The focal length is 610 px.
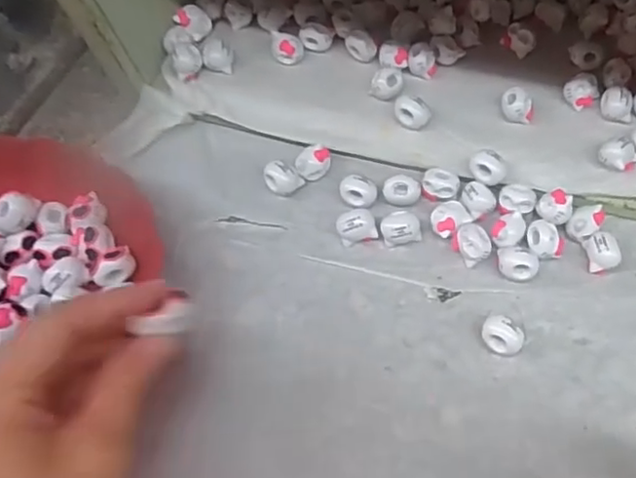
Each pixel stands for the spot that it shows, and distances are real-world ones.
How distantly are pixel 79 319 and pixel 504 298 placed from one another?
0.24m

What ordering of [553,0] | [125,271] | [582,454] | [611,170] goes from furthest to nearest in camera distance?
[553,0] > [125,271] > [611,170] > [582,454]

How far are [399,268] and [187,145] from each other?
0.635ft

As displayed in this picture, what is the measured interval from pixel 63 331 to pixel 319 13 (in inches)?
13.30

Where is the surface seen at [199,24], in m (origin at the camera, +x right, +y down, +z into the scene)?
(-0.090, -0.172, 0.504)

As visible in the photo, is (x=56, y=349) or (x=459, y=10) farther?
(x=459, y=10)

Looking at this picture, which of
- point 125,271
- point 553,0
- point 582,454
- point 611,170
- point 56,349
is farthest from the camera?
point 553,0

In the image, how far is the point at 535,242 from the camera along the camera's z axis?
375mm

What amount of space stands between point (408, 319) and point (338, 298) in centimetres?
4.8

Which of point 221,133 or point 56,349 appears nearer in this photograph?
point 56,349

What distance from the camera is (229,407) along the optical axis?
0.37 metres

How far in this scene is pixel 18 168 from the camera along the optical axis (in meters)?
0.47

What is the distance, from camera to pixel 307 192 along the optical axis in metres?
0.44

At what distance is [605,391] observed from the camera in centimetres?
33.3

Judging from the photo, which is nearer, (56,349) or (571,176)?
(56,349)

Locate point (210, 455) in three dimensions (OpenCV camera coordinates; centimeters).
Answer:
(-5.5, 11.8, 35.9)

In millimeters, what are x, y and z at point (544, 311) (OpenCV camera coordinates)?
(143, 46, 364)

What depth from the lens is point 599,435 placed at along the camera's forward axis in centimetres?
32.3

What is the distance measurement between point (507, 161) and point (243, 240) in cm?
19.1

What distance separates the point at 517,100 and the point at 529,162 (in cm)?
4.6

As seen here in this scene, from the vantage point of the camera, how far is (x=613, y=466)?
0.31 metres

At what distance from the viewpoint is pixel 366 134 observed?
43.9 cm

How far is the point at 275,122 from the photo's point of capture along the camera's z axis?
466 millimetres
